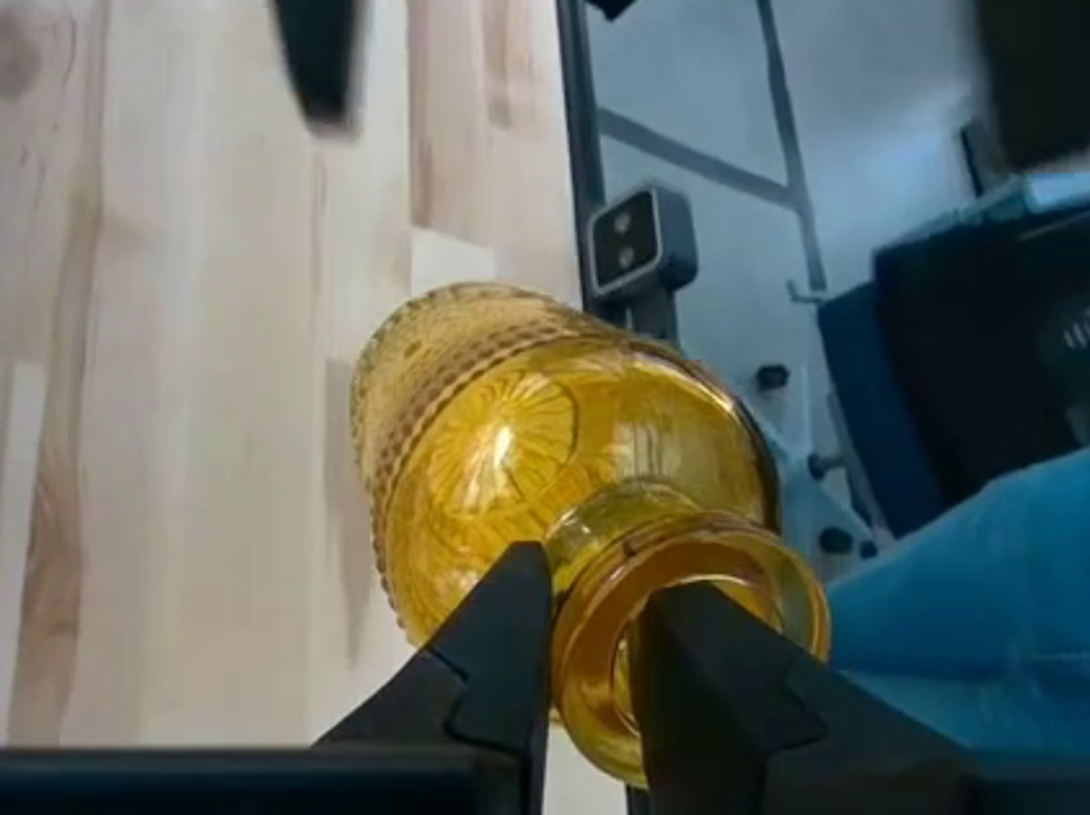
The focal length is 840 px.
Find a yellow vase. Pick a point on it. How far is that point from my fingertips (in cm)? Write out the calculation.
Where the fingertips would meet: at (598, 585), depth ≈ 11.0 cm
Yellow vase: at (547, 433), depth ≈ 11.4 cm
Ahead = object depth − fingertip depth = 11.4 − 11.0 = 0.4 cm
Right of the fingertips ≈ -0.6 cm
Down from the fingertips ≈ -2.0 cm
Straight-line distance = √(ahead² + right² + down²) = √(0.4² + (-0.6)² + (-2.0)²) = 2.1 cm
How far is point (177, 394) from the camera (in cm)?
28.8
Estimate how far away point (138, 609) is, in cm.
26.3
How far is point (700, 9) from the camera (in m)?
2.217
